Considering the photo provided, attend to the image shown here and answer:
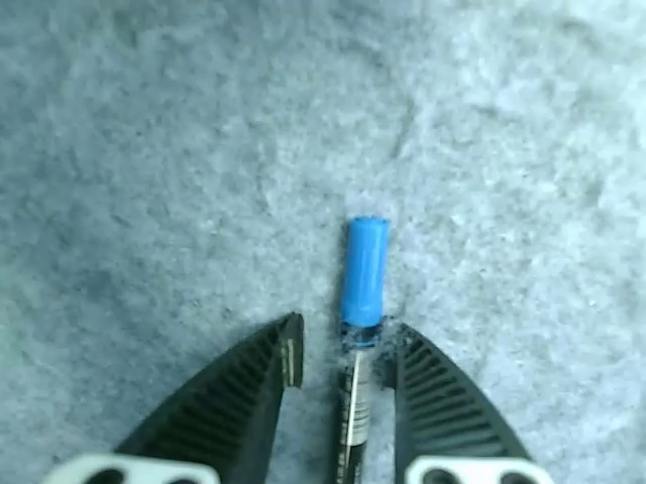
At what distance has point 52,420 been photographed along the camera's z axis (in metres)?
0.127

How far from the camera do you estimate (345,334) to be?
0.377 feet

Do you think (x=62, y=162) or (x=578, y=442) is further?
(x=578, y=442)

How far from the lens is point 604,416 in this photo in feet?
0.414

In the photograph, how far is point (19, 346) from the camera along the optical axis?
0.119m

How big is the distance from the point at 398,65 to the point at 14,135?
86 millimetres

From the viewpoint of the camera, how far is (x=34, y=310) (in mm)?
116

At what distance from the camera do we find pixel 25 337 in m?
0.118

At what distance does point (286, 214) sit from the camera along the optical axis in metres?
0.108

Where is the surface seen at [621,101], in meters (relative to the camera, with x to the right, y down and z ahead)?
(0.063, -0.031, 0.100)

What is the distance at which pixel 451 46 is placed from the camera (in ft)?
0.316

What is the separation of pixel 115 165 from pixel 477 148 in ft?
0.270

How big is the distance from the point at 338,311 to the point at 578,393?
0.070m

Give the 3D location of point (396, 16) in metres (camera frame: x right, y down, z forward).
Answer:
(0.013, -0.047, 0.095)

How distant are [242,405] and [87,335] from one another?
0.054 m

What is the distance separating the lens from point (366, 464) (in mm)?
131

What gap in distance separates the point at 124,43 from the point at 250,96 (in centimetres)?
2.8

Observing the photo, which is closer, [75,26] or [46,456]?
[75,26]

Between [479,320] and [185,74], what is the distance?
9.1 centimetres

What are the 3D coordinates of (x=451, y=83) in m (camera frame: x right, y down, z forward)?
(0.025, -0.035, 0.099)

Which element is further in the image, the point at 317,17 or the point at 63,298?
the point at 63,298
